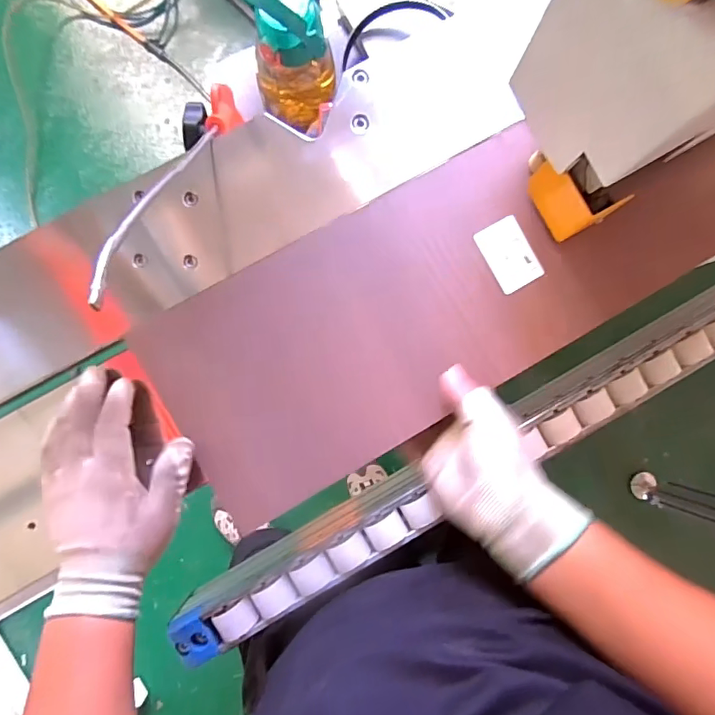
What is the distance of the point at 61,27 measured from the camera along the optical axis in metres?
1.45

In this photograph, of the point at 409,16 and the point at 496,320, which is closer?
the point at 496,320

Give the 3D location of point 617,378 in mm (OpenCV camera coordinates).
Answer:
(251, 20, 454)

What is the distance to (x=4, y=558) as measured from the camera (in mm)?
556

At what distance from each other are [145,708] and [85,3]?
1.94 metres

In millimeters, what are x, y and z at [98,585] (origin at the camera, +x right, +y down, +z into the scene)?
(-191, 169, 364)

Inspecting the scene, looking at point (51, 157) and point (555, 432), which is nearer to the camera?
point (555, 432)

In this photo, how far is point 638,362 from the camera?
45.7cm

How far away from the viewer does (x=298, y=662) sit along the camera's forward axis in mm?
348

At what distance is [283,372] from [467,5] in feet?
2.32

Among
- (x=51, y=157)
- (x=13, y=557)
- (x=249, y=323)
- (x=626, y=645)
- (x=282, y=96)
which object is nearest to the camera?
(x=626, y=645)

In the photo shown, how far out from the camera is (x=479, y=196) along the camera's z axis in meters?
0.43

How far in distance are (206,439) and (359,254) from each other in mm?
205

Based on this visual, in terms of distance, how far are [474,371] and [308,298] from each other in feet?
0.52

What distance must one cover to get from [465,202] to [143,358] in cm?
30.4

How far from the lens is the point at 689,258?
0.49m

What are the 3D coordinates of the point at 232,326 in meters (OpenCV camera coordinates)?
(-0.105, -0.025, 0.423)

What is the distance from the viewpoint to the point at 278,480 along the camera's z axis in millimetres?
416

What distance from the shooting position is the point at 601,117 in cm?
31.5

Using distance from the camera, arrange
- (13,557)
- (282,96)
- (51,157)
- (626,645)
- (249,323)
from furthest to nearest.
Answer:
(51,157)
(282,96)
(13,557)
(249,323)
(626,645)

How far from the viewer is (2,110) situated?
1430 millimetres

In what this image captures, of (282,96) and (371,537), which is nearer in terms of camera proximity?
(371,537)

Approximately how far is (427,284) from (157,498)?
0.922 feet
